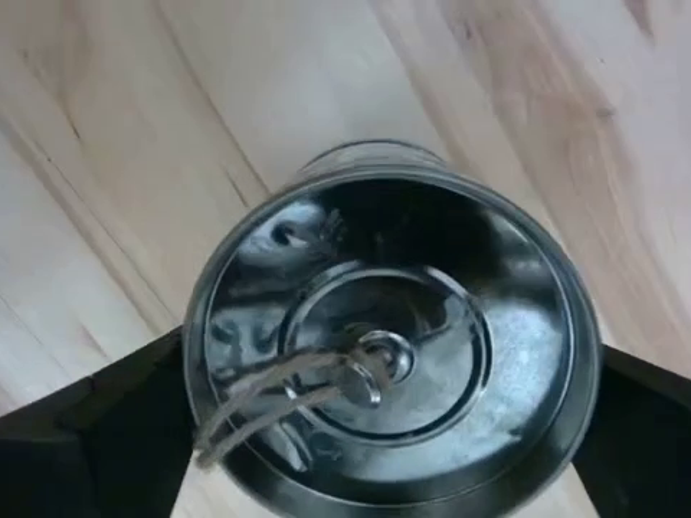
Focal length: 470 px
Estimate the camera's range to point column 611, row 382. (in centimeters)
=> 7.9 cm.
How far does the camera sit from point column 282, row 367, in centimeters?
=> 7.9 cm.
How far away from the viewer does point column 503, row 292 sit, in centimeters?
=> 7.8 cm.
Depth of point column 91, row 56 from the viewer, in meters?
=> 0.159 m.
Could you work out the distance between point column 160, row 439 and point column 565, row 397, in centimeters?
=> 6.9 cm.
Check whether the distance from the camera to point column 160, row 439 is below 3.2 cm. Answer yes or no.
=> No.
